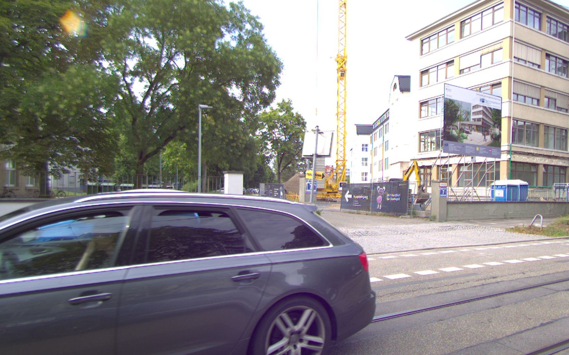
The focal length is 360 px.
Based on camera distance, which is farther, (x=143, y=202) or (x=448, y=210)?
(x=448, y=210)

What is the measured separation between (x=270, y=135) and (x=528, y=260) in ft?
125

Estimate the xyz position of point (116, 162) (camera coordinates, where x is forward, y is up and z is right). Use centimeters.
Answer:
(4932, 185, -2225)

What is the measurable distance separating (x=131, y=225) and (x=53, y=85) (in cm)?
1597

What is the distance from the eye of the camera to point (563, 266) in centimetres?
672

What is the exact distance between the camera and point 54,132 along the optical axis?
17.6 m

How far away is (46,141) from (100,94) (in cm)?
559

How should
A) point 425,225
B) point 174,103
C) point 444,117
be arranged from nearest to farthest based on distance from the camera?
point 425,225 < point 174,103 < point 444,117

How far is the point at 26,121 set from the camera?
18508mm

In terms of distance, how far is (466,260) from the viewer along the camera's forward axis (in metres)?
7.46

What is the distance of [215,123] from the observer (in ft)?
59.1

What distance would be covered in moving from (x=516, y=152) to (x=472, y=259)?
3398 centimetres

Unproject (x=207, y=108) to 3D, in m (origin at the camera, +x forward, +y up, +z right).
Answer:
(16.93, 3.08, -3.55)

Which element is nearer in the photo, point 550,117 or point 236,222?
point 236,222

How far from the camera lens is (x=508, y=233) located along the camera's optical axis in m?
13.0

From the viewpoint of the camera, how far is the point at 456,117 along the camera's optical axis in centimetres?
1868

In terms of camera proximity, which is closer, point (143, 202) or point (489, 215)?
point (143, 202)

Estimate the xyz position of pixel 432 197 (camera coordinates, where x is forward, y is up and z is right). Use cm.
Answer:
(1724, -92, 734)

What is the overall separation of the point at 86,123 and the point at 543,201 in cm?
2617

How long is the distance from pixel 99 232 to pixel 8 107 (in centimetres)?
1869

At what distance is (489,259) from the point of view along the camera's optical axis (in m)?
7.54

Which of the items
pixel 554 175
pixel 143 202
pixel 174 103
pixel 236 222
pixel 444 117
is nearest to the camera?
pixel 236 222

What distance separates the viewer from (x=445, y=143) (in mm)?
18227
